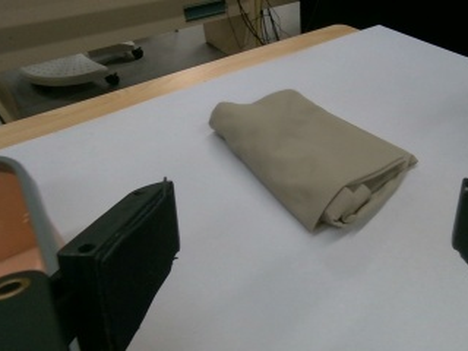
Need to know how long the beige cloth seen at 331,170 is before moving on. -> Roughly 20.2 centimetres.
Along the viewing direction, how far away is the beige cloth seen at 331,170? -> Roughly 28.1 centimetres.
